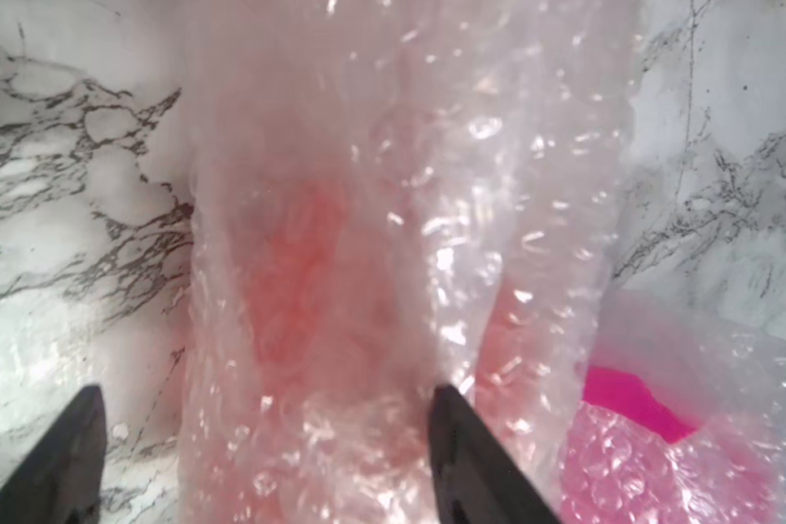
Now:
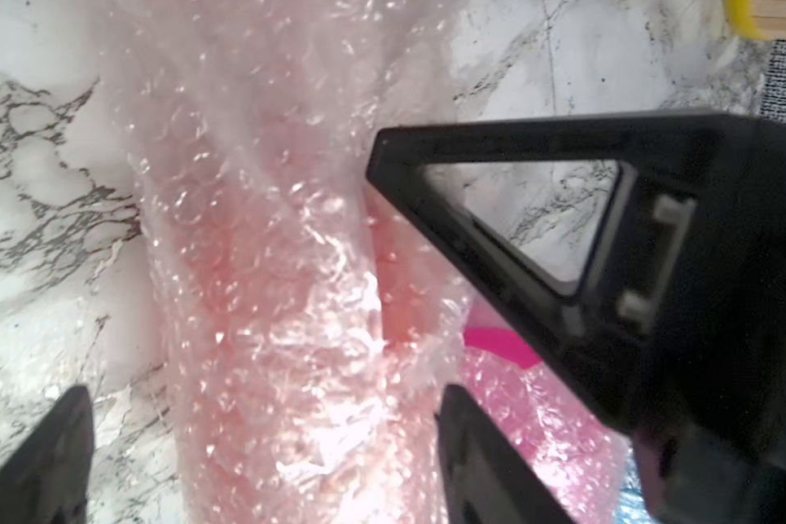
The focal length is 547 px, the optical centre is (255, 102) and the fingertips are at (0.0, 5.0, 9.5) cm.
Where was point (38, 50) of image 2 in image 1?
[121, 43]
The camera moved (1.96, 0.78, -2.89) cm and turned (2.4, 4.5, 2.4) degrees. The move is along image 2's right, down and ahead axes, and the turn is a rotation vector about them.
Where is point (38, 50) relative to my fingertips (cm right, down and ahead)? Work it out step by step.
In image 1: (121, 43)
Lens distortion: small
Corrected for the turn = (121, 43) rotated by (-2.4, -4.5, -2.4) degrees = (73, 72)
Disparity in x = 73 - 38 = 35 px
Pixels from centre = 73 - 255 = -182 px
Depth = (focal length * move right - pixels from centre * move ahead) / disparity = (547 * 1.96 - (-182) * (-2.89)) / 35 = (1072.12 - 525.98) / 35 = 546.14 / 35 = 15.6 cm
Right of the camera = (x - centre x) * depth / focal length = (38 - 255) * 15.6 / 547 = -6.2 cm
Down from the camera = (y - centre y) * depth / focal length = (50 - 102) * 15.6 / 547 = -1.5 cm
Offset = (right, down, depth) - fingertips = (-6.2, -1.5, 15.6) - (0.0, 5.0, 9.5) = (-6.2, -6.5, 6.1) cm
Between the fingers? no
